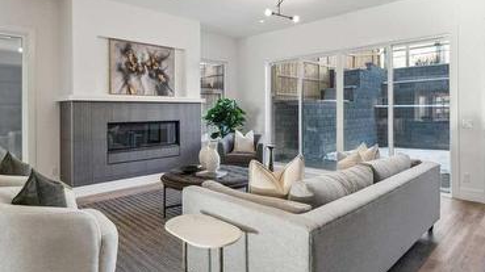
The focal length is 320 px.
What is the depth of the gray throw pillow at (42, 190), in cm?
209.6
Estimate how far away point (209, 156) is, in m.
3.744
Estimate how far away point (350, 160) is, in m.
3.211
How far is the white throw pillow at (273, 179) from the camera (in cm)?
217.2
